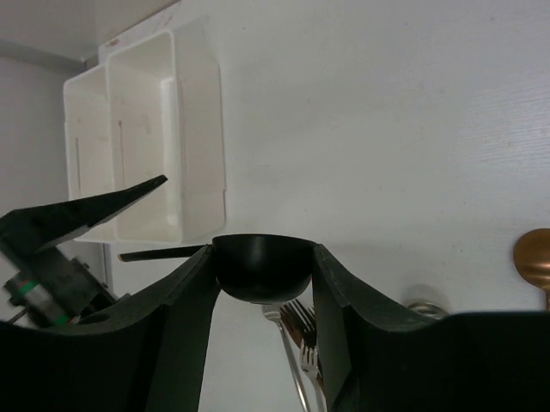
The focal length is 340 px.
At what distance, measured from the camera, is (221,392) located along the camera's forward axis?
0.520 m

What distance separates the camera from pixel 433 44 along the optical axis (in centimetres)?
32.8

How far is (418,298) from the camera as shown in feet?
1.148

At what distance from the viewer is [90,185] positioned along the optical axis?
1.940ft

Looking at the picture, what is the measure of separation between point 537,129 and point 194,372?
330 millimetres

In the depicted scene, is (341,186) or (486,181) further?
(341,186)

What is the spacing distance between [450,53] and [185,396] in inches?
14.07

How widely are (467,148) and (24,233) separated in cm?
35.0

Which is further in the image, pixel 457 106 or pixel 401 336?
pixel 457 106

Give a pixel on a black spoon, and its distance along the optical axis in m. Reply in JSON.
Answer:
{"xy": [262, 273], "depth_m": 0.133}

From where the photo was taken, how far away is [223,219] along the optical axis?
48.8cm

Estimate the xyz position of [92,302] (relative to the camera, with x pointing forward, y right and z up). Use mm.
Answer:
(245, -134, -68)

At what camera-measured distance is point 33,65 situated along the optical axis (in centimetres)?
70.3

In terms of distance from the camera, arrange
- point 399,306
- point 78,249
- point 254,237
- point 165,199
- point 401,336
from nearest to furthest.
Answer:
point 401,336 < point 399,306 < point 254,237 < point 165,199 < point 78,249

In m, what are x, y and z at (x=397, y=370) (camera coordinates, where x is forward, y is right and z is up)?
(0.052, 0.019, -0.025)

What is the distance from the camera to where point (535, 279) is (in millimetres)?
283

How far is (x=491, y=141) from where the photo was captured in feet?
1.004

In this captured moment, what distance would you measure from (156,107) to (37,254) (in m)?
0.407
